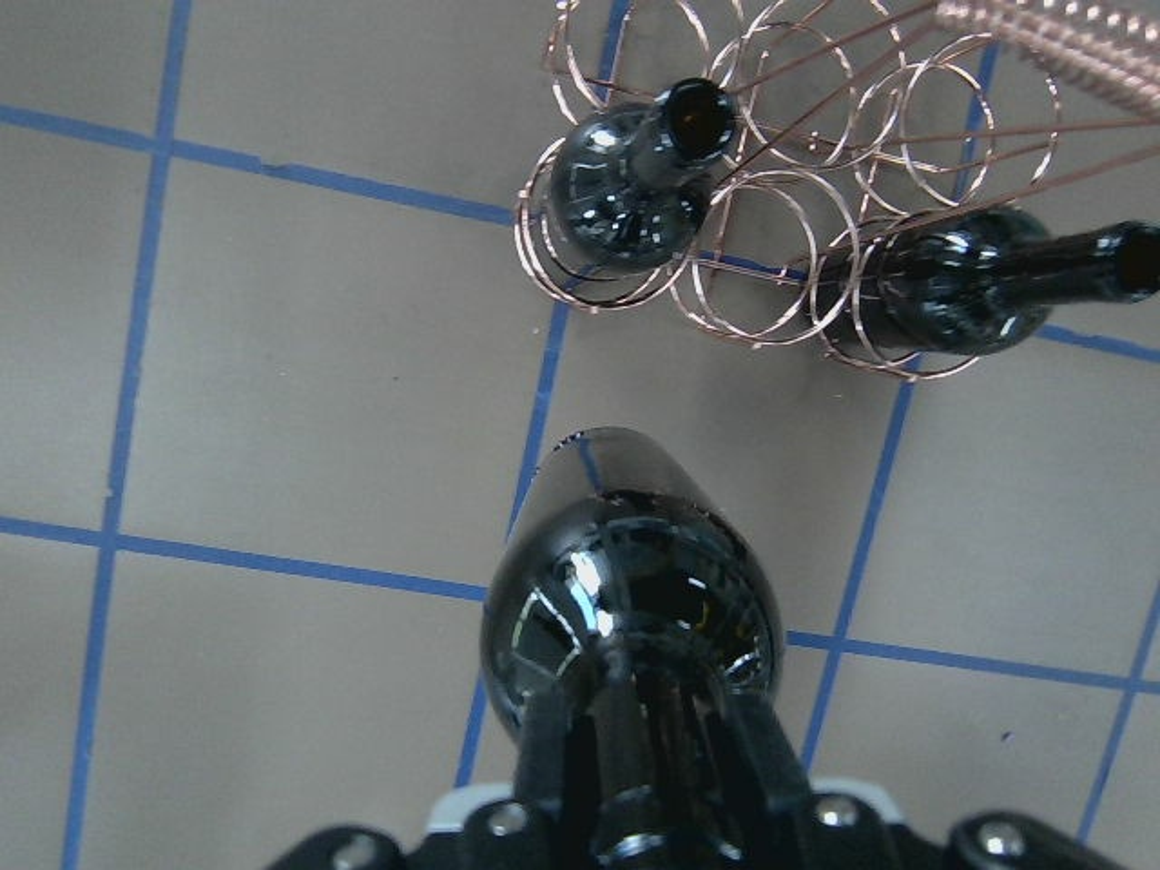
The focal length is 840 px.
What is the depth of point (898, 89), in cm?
51.7
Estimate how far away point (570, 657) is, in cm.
17.7
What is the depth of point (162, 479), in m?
0.51
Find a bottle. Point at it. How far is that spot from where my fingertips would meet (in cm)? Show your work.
Where the fingertips would meet: pixel (647, 744), depth ≈ 16.0 cm
Bottle: pixel (965, 285), depth ≈ 37.4 cm
Ahead = object depth − fingertip depth = 37.4 − 16.0 = 21.4 cm
Right of the fingertips ≈ 15.7 cm
Down from the fingertips ≈ -12.4 cm
Distance = √(ahead² + right² + down²) = √(21.4² + 15.7² + (-12.4)²) = 29.3 cm
